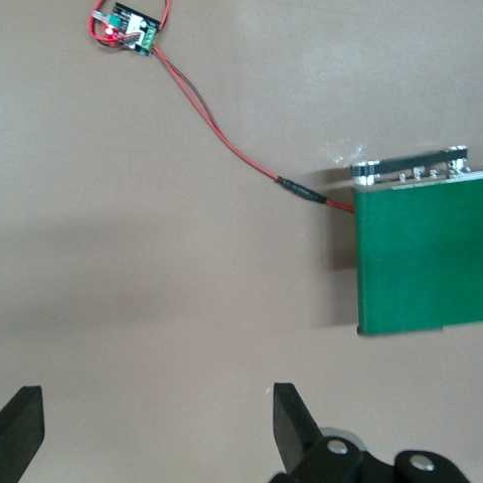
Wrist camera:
(1) What is the full left/right, up/down, forward/back move of the jaws toward the small circuit board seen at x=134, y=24?
A. left by 1.6 inches; up by 10.3 inches; forward by 9.7 inches
B. right by 1.6 inches; down by 10.3 inches; forward by 9.7 inches
C. right by 1.6 inches; up by 10.3 inches; forward by 9.7 inches
D. left by 1.6 inches; down by 10.3 inches; forward by 9.7 inches
Solution: A. left by 1.6 inches; up by 10.3 inches; forward by 9.7 inches
